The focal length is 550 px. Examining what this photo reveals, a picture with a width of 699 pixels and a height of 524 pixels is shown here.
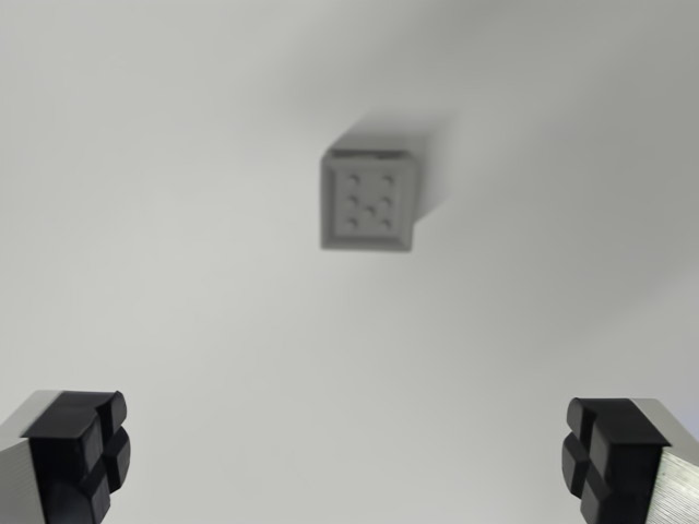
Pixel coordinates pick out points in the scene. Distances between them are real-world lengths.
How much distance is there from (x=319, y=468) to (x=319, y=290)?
5.79 inches

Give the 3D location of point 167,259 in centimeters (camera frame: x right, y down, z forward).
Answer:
(-13.1, -0.3, 38.0)

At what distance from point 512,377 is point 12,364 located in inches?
14.33

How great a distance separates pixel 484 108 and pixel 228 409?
280mm

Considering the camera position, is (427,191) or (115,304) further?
(115,304)

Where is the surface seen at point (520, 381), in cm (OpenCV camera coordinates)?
(11.8, 8.6, 40.6)

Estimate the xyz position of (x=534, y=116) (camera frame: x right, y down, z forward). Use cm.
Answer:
(11.1, -9.3, 35.0)

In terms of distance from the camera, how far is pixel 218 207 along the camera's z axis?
36.9cm

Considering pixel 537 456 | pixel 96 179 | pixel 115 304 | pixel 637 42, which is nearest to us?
pixel 637 42

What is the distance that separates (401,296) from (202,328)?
0.143 m

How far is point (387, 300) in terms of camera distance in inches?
15.28

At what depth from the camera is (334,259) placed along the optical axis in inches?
14.93

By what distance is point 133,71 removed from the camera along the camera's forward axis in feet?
1.129

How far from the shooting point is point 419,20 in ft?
1.097

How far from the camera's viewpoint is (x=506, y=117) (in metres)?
0.350

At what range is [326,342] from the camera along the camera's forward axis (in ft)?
1.306

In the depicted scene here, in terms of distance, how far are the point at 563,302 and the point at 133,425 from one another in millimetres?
327

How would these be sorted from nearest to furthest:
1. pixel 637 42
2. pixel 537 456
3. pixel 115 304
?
pixel 637 42
pixel 115 304
pixel 537 456

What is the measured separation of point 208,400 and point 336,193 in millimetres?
198

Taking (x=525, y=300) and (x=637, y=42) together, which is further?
(x=525, y=300)

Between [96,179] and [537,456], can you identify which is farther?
[537,456]

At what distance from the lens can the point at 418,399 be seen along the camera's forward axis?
411mm

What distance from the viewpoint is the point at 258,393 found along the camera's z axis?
0.411m
